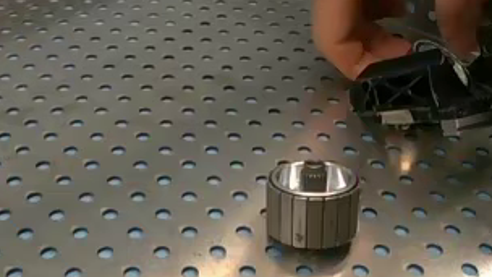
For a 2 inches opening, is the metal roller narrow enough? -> yes
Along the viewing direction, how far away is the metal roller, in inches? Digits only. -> 8.9
